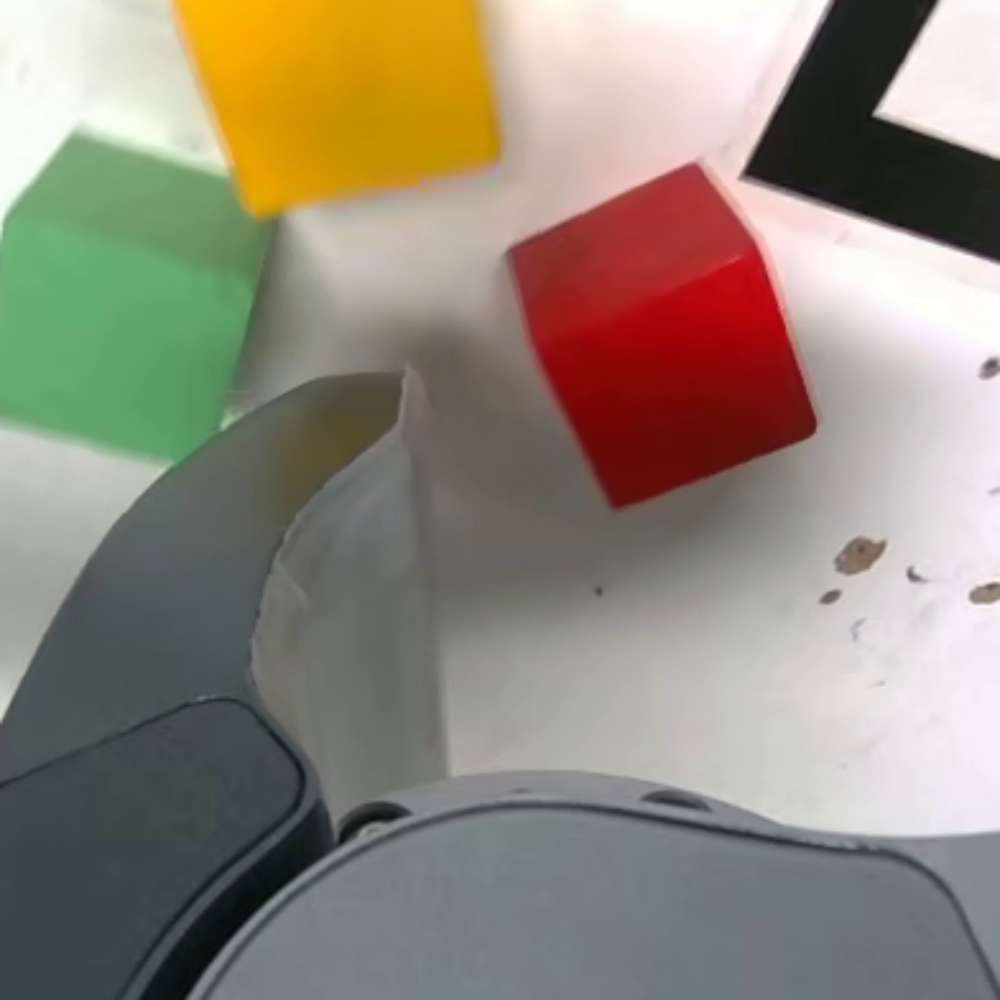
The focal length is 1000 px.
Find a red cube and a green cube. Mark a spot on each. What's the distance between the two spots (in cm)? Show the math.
Red cube: pixel (649, 294), depth ≈ 15.8 cm
Green cube: pixel (131, 253), depth ≈ 15.4 cm
Offset in the image plane ≈ 8.1 cm
Depth offset = 15.8 - 15.4 = 0.4 cm
Straight-line distance = sqrt(offset in the image plane^2 + depth offset^2) = sqrt(8.1^2 + 0.4^2) = 8.1 cm
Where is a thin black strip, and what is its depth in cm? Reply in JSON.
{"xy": [830, 151], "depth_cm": 18.5}
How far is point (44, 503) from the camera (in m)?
0.23
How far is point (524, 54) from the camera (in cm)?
17.4
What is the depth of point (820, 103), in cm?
18.0
